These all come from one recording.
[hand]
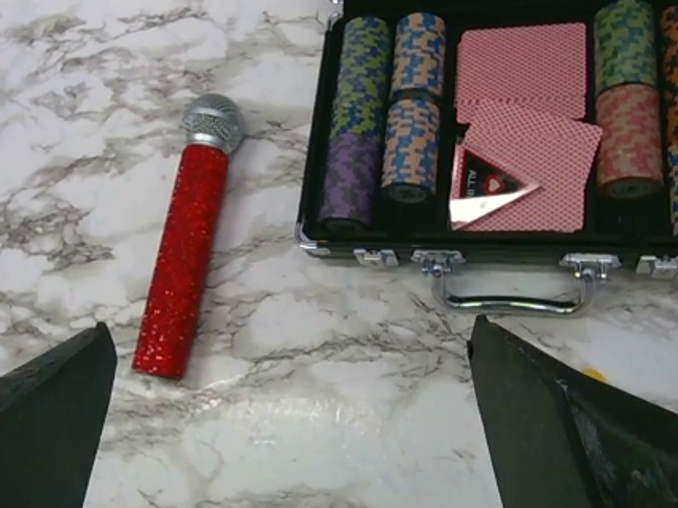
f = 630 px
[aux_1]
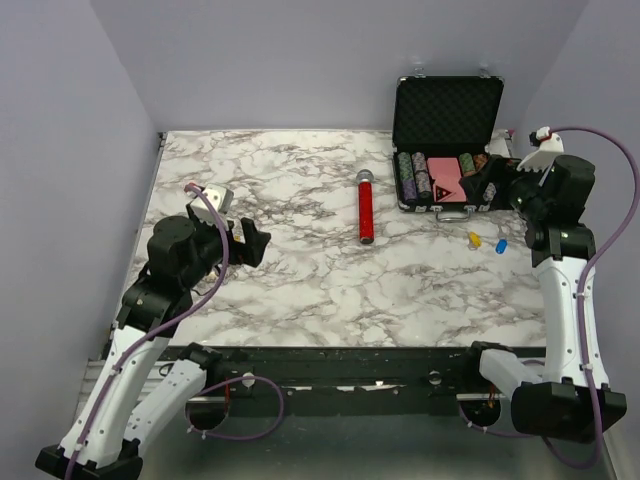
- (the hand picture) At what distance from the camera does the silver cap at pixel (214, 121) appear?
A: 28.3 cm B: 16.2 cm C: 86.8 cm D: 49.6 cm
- D: 49.6 cm
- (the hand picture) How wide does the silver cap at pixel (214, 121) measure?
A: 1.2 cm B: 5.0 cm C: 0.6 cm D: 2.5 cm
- B: 5.0 cm
